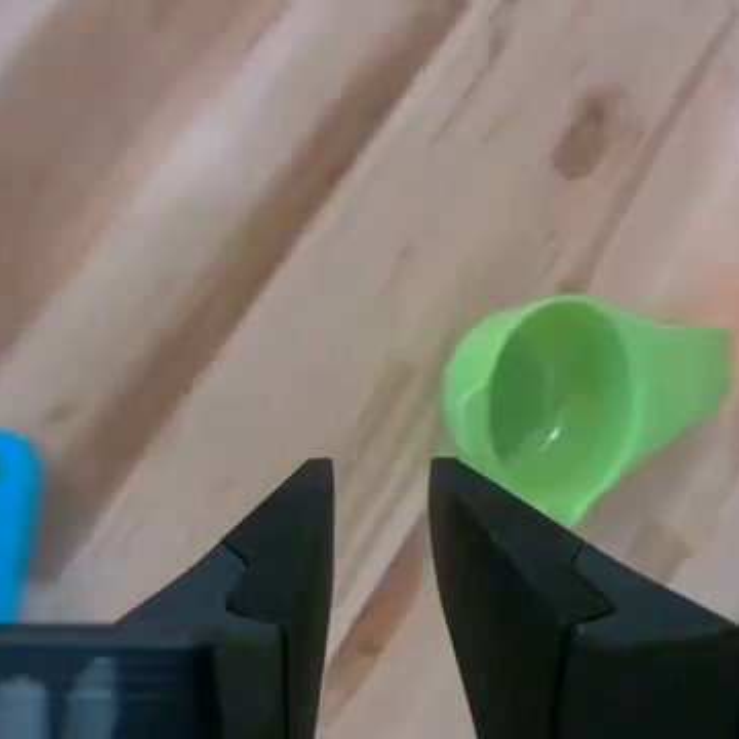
<question>Suppose the arm on whichever side of the frame is closer handles the green cup. Is that the right-side arm?</question>
<answer>yes</answer>
<question>Would a gripper entering from the left border of the photo reach the green cup sooner than one entering from the right border?</question>
<answer>no</answer>
